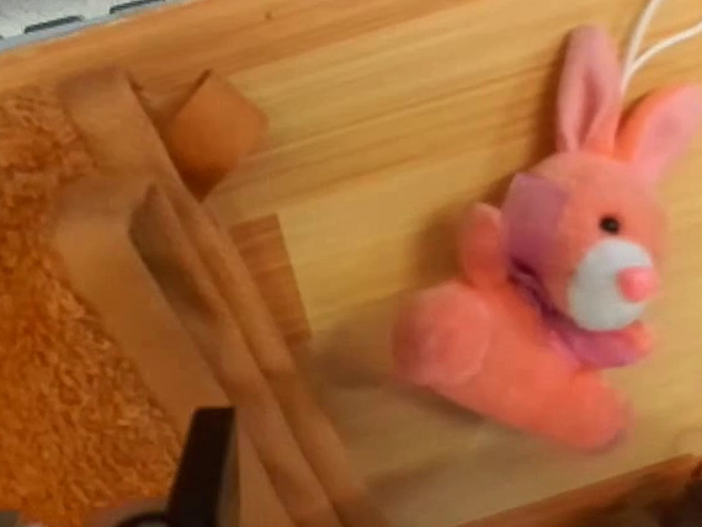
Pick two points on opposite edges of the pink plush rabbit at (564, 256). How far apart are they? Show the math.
Real size ≈ 7.5 cm
Endpoints: (491, 416), (633, 107)
Size in pixels = √((633 - 491)² + (416 - 107)²) = 340 px
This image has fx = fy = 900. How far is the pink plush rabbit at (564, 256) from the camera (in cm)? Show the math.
Depth = focal length · real size / size in pixels = 900 · 7.5 / 340 = 19.9 cm
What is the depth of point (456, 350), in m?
0.197
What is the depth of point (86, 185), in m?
0.164
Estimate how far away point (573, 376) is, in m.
0.207
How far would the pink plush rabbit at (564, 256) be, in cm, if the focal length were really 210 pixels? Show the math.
Depth = focal length · real size / size in pixels = 210 · 7.5 / 340 = 4.6 cm
